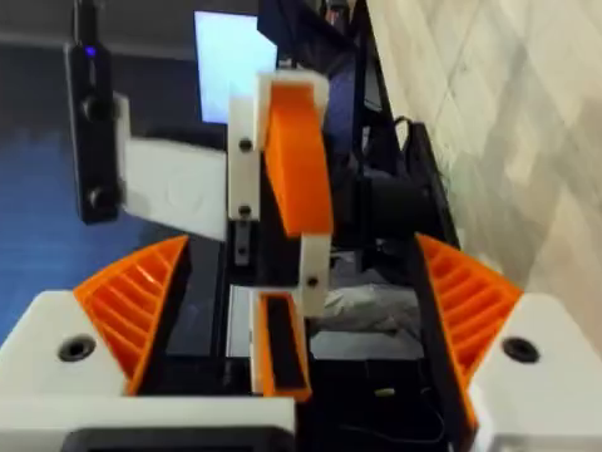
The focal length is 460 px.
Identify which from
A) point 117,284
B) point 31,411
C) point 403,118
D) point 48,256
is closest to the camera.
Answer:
point 31,411

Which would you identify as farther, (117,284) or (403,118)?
(403,118)

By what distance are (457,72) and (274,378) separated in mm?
324

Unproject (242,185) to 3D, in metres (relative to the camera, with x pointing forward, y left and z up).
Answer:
(0.272, 0.035, 0.024)

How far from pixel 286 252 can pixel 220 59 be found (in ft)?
5.344

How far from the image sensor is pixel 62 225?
215.4cm

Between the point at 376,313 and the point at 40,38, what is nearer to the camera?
the point at 376,313

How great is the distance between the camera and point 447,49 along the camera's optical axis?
438mm

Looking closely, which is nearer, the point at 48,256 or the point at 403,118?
the point at 403,118

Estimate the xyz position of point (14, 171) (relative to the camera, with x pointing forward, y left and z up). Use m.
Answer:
(2.233, 1.422, 0.271)

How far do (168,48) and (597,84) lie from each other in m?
2.839

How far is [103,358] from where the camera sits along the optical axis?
0.353 feet

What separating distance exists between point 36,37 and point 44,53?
0.308 ft

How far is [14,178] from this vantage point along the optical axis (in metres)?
2.217

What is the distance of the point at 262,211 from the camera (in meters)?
0.277

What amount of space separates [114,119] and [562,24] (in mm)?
292

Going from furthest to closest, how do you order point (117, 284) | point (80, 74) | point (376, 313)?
point (376, 313) > point (80, 74) > point (117, 284)

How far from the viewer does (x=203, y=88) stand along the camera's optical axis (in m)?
1.847

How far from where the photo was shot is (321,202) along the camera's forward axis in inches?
7.57

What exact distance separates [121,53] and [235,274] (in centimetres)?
282.6

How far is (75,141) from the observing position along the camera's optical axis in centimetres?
30.8

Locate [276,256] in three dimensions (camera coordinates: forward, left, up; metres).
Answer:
(0.288, 0.015, -0.019)

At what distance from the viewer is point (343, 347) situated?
149.0cm
